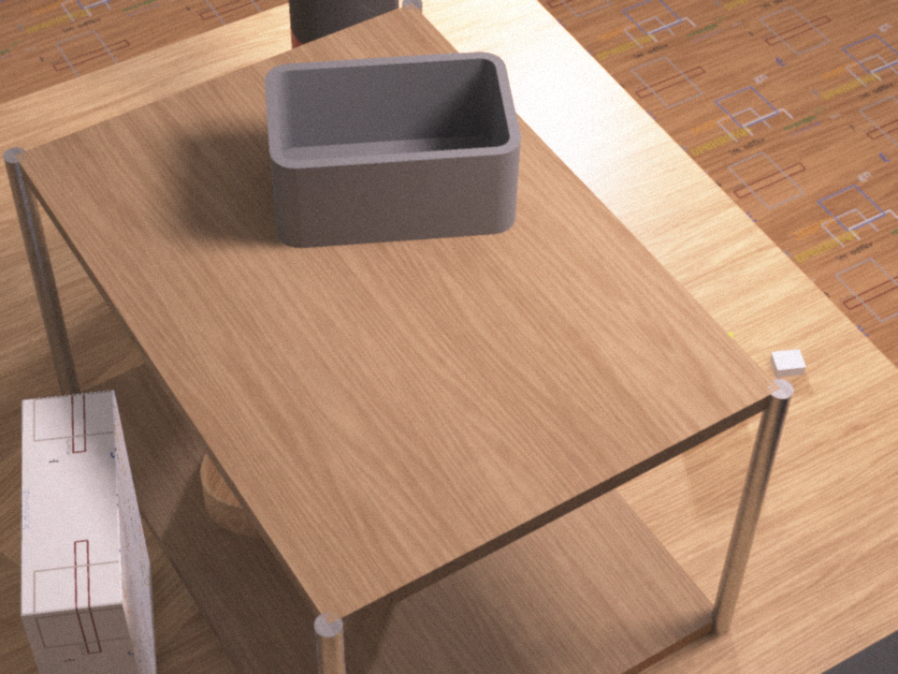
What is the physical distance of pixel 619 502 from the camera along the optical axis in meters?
1.27

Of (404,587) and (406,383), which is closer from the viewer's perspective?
(404,587)

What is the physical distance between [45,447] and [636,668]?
0.43m

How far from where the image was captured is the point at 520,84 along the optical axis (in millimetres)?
1583

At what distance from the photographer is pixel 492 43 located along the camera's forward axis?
1620 mm

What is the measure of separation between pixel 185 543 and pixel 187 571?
0.02 m

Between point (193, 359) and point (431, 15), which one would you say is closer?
point (193, 359)

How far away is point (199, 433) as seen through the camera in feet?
3.24

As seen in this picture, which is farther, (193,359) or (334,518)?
(193,359)

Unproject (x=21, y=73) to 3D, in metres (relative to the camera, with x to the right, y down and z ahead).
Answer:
(-0.637, -0.392, 2.584)

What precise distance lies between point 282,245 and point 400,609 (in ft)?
0.93

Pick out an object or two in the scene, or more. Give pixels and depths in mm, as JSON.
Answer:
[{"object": "box", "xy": [82, 541], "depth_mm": 1004}]

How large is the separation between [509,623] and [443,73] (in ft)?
1.25

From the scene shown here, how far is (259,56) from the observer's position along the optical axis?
1.60m

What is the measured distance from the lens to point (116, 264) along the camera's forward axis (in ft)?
3.51

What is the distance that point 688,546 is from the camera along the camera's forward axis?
1.26 meters

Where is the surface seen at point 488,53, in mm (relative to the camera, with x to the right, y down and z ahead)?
(25, -179, 1099)

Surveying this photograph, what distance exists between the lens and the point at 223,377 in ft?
3.32
